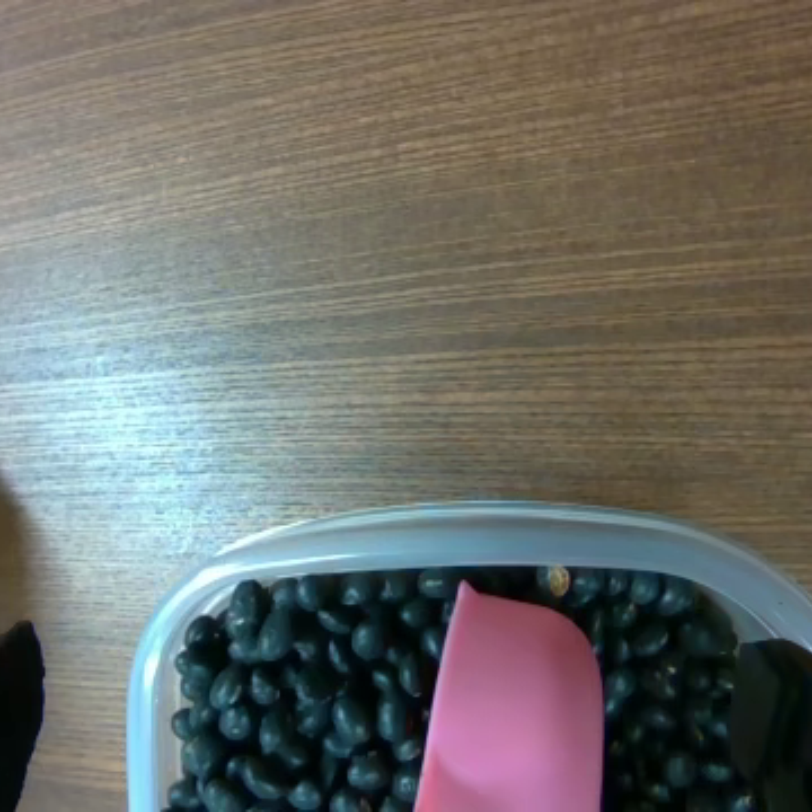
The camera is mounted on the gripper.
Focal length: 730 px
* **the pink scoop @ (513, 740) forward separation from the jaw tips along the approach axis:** 0.030 m
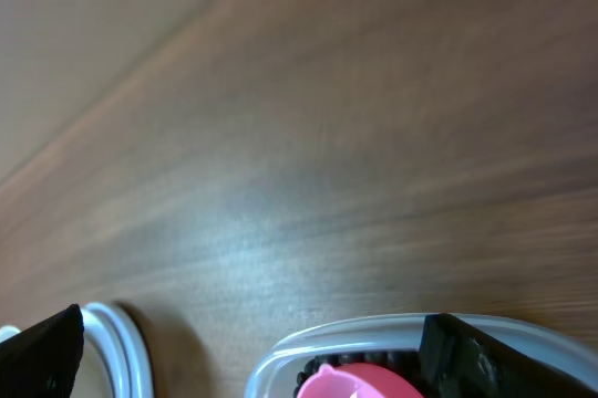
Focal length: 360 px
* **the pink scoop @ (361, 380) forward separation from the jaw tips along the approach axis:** 0.036 m
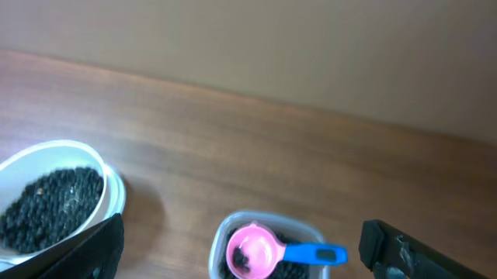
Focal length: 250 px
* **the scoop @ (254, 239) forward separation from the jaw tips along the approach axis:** 0.209 m
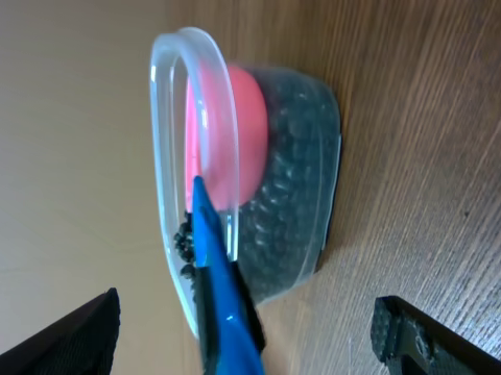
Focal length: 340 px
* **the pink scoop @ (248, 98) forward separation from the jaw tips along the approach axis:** 0.080 m
